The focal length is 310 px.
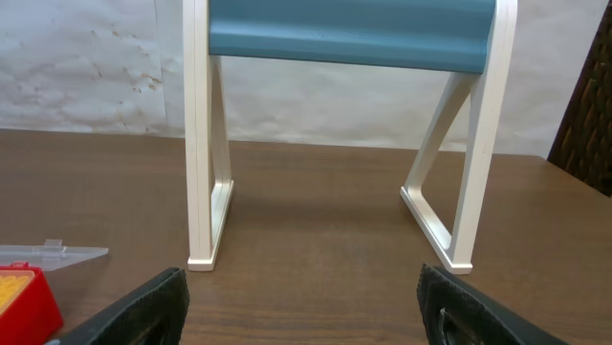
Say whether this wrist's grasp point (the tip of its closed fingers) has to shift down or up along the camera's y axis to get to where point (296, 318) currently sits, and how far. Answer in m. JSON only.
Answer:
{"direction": "down", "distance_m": 0.103}

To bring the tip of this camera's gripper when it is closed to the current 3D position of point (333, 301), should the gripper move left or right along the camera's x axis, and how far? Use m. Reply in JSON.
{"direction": "right", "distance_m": 0.029}

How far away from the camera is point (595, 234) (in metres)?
0.44

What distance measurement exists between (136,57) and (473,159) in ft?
1.82

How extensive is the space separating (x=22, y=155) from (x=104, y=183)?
179 mm

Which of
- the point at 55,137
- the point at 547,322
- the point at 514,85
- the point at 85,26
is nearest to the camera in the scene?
the point at 547,322

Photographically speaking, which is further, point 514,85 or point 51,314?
point 514,85

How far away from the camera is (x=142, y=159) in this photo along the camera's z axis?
0.53 m

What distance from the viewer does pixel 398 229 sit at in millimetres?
420

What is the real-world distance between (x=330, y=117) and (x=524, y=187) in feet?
1.21

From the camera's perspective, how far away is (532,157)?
66.9cm

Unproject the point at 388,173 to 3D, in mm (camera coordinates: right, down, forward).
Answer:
(149, -2, 554)

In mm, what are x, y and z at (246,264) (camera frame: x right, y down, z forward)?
(-64, 99, 345)

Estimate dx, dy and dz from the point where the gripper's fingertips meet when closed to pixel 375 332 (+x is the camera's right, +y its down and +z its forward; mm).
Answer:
(65, 113, 186)

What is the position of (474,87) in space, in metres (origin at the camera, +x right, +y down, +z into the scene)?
(0.170, -0.087, 0.310)

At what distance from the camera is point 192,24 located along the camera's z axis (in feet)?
0.88

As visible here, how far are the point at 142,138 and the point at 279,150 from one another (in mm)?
264

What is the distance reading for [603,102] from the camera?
2.188ft

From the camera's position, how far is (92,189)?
0.44m

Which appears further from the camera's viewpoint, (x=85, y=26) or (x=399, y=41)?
(x=85, y=26)

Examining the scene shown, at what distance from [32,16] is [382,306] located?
685 mm

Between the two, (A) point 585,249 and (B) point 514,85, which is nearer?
(A) point 585,249

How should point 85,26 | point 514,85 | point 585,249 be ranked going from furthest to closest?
1. point 514,85
2. point 85,26
3. point 585,249

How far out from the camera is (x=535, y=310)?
1.045 ft

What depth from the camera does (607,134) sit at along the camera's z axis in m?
0.70

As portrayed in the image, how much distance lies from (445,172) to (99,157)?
602 mm

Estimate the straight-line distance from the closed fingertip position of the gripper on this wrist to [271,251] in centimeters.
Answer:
27.5
